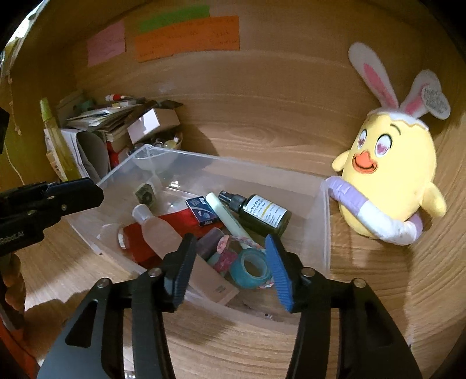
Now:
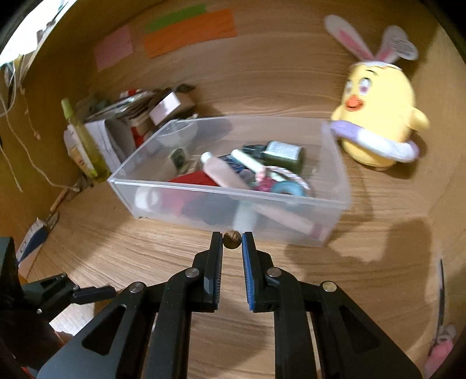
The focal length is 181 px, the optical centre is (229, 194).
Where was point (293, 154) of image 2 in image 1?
[273, 221]
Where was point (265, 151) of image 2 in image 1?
[244, 206]
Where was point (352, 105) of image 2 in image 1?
[361, 164]
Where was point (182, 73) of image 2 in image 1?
[171, 85]
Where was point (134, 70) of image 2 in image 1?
[122, 72]
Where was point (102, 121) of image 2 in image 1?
[74, 133]
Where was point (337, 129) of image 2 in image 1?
[337, 193]
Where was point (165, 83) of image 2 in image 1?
[153, 92]
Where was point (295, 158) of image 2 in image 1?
[275, 225]
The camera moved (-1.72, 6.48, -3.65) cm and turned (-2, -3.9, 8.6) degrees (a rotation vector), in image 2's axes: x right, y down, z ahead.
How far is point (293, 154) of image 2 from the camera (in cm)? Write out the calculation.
Match in image 1: (273, 221)
Lens distortion: small
With the camera's turn undone = (273, 221) rotated by (2, 3.9, -8.6) degrees = (289, 207)
Shift in y = 207 - 154 = 53 px
Pixels from centre = 207 - 194 = 13 px
Depth = (focal length * move down - pixels from centre * move ahead) / shift = (181 * 6.48 - 13 * (-3.65)) / 53 = (1172.88 - (-47.45)) / 53 = 1220.33 / 53 = 23.0 cm
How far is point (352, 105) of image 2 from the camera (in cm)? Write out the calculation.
Match in image 1: (361, 164)
Lens distortion: too large to triangulate
Depth ≈ 19.7 cm
